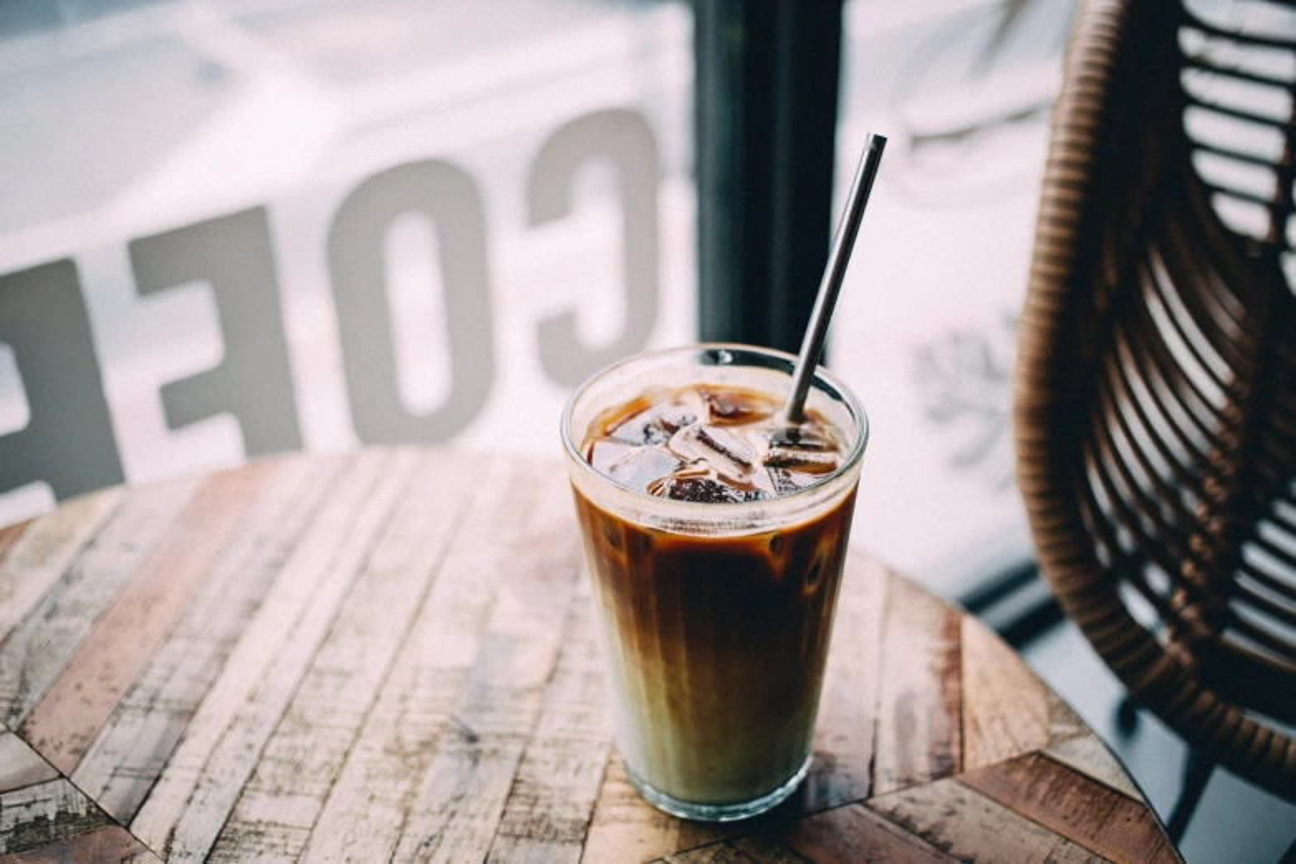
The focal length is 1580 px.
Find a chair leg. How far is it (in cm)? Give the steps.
Location: (1189, 793)
Opposite edges: (1174, 843), (1202, 757)
Apparent size = √((1202 - 1174)² + (843 - 757)²) = 90 px
Actual size ≈ 5.0 cm
Distance = focal length × actual size / apparent size = 1580 × 5.0 / 90 = 87.8 cm
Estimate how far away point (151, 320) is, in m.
0.848
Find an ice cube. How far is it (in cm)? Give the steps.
Location: (705, 490)
Opposite edges: (662, 487), (763, 497)
Apparent size = √((763 - 662)² + (497 - 487)²) = 101 px
Actual size ≈ 3.0 cm
Distance = focal length × actual size / apparent size = 1580 × 3.0 / 101 = 46.9 cm
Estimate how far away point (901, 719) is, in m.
0.532
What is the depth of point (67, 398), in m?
0.835
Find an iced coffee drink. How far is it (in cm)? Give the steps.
Location: (712, 565)
Opposite edges: (709, 346), (719, 816)
Apparent size = √((719 - 709)² + (816 - 346)²) = 470 px
Actual size ≈ 14.6 cm
Distance = focal length × actual size / apparent size = 1580 × 14.6 / 470 = 49.1 cm
